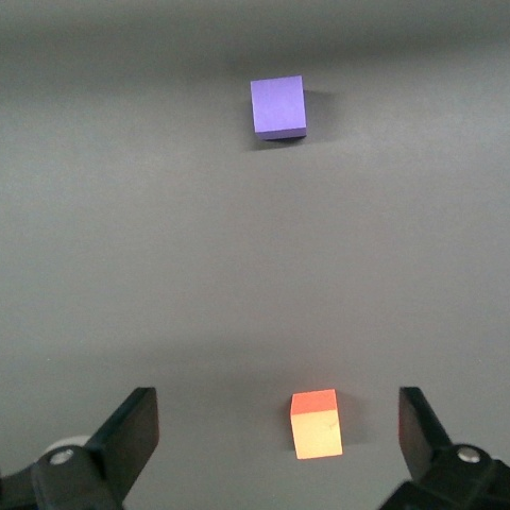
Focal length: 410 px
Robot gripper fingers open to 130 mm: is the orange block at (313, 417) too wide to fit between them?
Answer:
no
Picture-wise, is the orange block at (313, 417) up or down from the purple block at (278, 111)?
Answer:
down
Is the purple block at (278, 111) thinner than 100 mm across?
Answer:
yes
